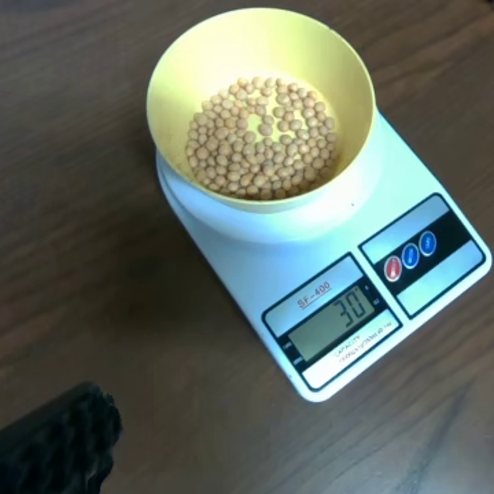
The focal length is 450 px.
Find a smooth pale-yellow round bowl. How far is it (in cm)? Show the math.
Pixel: (247, 43)
Endpoints: (188, 181), (332, 30)
Span in pixels = √((332 − 188)² + (181 − 30)²) = 209 px
Actual span ≈ 11.7 cm
Distance from the camera = focal length × actual span / span in pixels = 450 × 11.7 / 209 = 25.2 cm
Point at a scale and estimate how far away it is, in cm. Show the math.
Pixel: (342, 269)
Endpoints: (227, 287), (411, 151)
Span in pixels = √((411 − 227)² + (287 − 151)²) = 229 px
Actual span ≈ 15.1 cm
Distance from the camera = focal length × actual span / span in pixels = 450 × 15.1 / 229 = 29.7 cm
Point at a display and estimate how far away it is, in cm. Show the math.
Pixel: (342, 314)
Endpoints: (296, 349), (365, 297)
Span in pixels = √((365 − 296)² + (349 − 297)²) = 86 px
Actual span ≈ 5.2 cm
Distance from the camera = focal length × actual span / span in pixels = 450 × 5.2 / 86 = 27.2 cm
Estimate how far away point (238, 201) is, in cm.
22.1
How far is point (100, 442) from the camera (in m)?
0.094
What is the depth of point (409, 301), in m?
0.275
